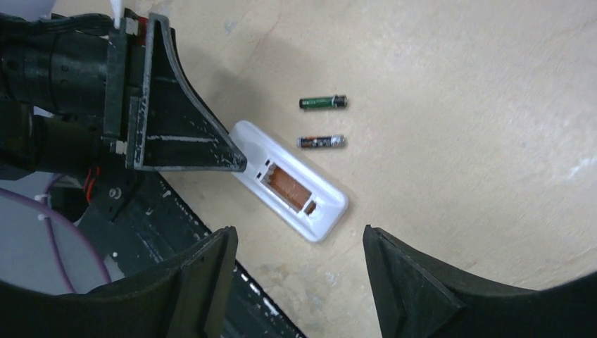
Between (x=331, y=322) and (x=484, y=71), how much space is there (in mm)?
232

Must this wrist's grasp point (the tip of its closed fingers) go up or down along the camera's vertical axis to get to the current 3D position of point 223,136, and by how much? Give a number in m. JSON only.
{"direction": "up", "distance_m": 0.054}

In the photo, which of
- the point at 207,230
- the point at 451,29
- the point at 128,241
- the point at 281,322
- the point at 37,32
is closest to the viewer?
the point at 37,32

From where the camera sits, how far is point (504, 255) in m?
0.21

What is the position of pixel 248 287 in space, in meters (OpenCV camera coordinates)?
(-0.052, 0.107, 0.285)

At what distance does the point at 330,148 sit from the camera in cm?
27.1

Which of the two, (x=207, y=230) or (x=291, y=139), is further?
(x=207, y=230)

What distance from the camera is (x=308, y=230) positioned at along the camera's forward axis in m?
0.25

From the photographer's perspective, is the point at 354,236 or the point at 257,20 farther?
the point at 257,20

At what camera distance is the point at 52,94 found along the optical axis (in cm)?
19.9

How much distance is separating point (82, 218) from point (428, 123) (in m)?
0.41

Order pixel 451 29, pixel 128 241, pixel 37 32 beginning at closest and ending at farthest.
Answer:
1. pixel 37 32
2. pixel 451 29
3. pixel 128 241

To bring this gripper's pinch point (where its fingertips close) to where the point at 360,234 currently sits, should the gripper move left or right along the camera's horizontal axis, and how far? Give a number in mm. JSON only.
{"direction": "right", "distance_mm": 49}

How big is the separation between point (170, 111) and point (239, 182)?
0.361 ft

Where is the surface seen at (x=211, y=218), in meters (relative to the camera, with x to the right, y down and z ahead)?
(-0.095, 0.046, 0.313)

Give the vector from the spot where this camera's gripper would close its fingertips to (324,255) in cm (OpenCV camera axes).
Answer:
(1.9, 4.4, 11.4)

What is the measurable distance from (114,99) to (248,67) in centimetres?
14.8

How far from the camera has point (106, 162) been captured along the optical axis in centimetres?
36.8

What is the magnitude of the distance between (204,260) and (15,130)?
0.999ft

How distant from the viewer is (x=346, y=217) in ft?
0.85

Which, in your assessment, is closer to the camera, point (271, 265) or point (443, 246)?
point (443, 246)

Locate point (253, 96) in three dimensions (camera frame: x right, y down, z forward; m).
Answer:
(-0.051, -0.078, 0.308)

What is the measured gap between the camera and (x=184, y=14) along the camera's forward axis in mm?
361

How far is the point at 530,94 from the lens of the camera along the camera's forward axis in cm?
21.6

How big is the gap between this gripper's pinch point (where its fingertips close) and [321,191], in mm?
105

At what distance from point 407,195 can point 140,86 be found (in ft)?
0.68

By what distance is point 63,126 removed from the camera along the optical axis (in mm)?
340
